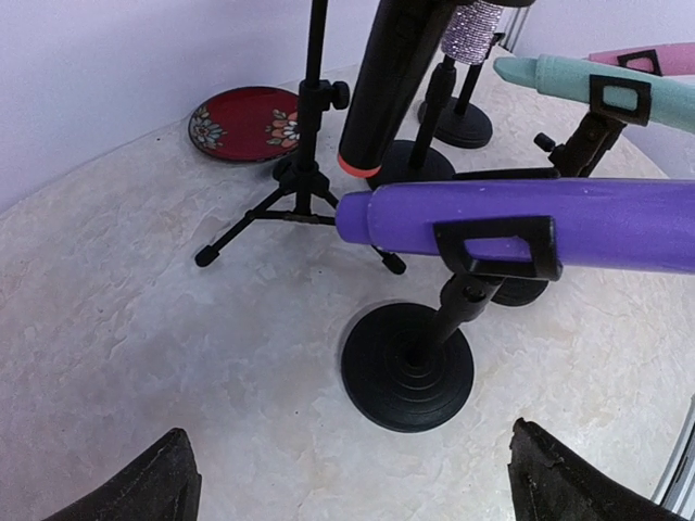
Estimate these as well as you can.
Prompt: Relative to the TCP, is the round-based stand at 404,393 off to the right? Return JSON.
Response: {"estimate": true}

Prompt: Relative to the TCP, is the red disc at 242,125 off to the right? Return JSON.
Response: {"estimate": false}

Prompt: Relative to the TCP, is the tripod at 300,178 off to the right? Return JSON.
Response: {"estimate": false}

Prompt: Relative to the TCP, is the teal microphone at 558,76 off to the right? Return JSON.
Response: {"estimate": true}

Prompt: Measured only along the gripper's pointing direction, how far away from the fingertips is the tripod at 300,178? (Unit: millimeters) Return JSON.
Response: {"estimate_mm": 254}

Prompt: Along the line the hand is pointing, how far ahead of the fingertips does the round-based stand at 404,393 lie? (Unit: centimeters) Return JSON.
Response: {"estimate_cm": 14.9}

